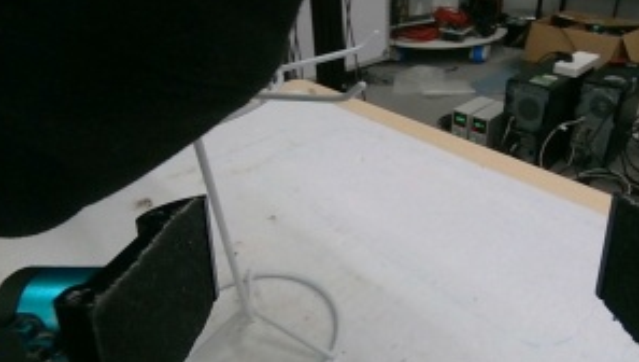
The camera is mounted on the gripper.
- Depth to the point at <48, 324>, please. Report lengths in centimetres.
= 7
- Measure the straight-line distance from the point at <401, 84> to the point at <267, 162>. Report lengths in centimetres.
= 223
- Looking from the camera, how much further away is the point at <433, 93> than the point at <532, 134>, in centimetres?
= 86
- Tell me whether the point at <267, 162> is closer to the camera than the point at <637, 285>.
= no
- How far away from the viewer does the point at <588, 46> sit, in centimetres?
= 237
